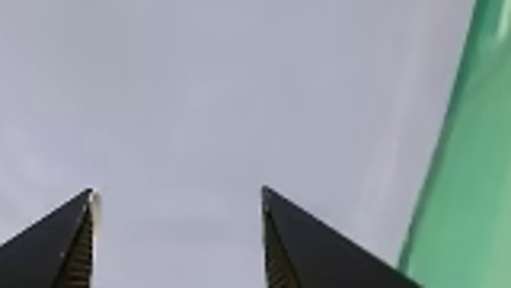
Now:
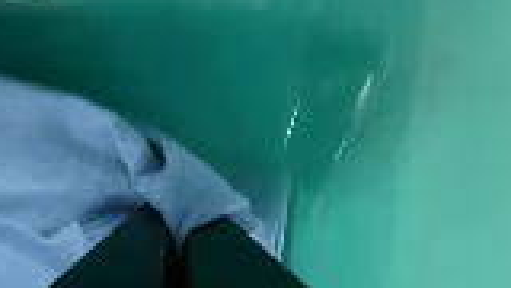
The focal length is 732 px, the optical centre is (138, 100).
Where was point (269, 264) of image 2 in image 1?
on the gripper
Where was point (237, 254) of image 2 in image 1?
on the gripper
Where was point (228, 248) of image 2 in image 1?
on the gripper
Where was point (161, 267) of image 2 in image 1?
on the gripper
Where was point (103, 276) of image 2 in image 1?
on the gripper
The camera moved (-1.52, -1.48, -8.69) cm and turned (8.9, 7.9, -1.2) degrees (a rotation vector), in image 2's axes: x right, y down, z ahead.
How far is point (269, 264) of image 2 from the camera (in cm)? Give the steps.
Match in image 1: it moves with the camera, so can't triangulate
Depth by eye ≈ 12.7 cm
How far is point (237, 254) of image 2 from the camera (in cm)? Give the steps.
Match in image 1: it moves with the camera, so can't triangulate
Depth by eye ≈ 13.0 cm
